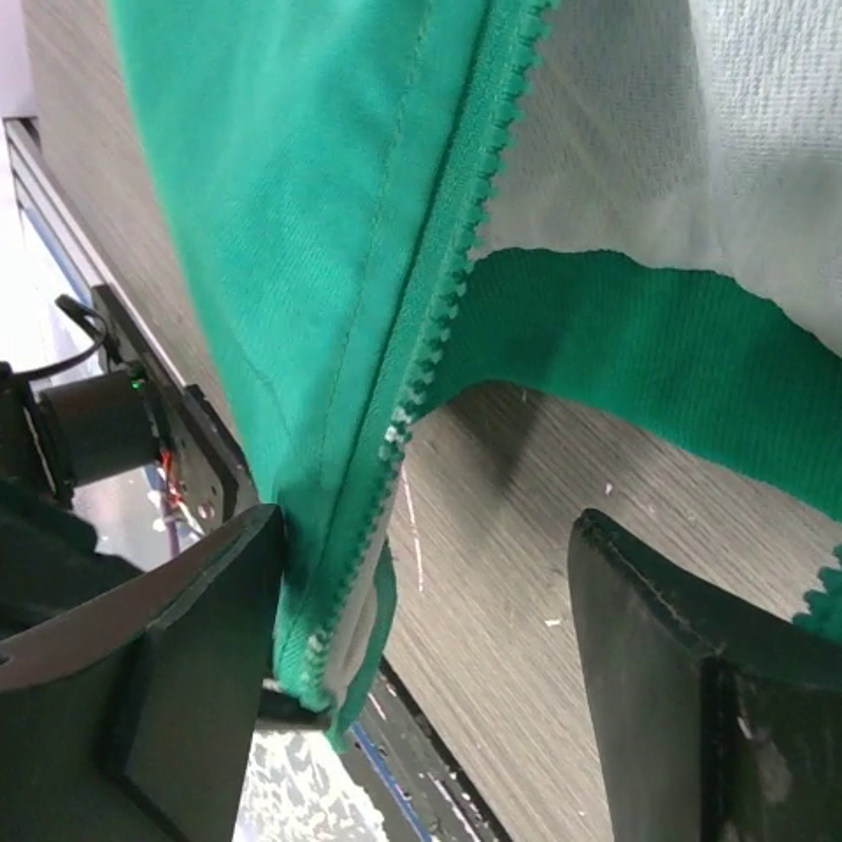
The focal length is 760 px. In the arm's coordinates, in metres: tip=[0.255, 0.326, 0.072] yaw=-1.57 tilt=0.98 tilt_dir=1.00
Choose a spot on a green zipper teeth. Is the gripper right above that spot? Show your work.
Green zipper teeth: at (406, 420)
Going straight down, the gripper lands at: (421, 522)
Error right in the image: about 0.015 m
Error up in the image: about 0.030 m
Image right, in the arm's axes = (cos(yaw), sin(yaw)) = (cos(-1.57), sin(-1.57)) = (0.001, -1.000)
Image up, in the arm's axes = (-sin(yaw), cos(yaw)) = (1.000, 0.001)
Move = error right * image right + error up * image up = 0.015 * (0.001, -1.000) + 0.030 * (1.000, 0.001) = (0.030, -0.015) m
Target = tip + move = (0.255, 0.326) + (0.030, -0.015) = (0.285, 0.311) m
Length of the move = sqrt(0.030^2 + (-0.015)^2) = 0.034 m
Lined up (within 0.02 m)? 0.034 >= 0.02, so no
